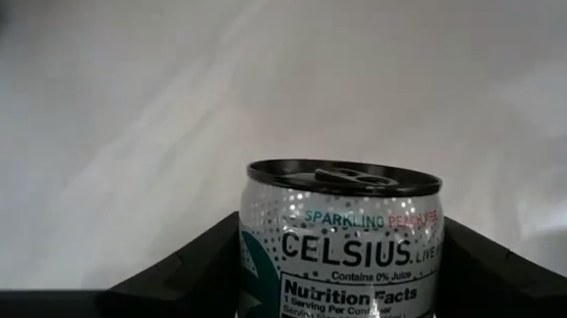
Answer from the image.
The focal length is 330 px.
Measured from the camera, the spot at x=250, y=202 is 8 cm away.
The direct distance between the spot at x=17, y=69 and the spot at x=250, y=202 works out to 14 cm.
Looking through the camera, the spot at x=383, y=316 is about 6 cm away.
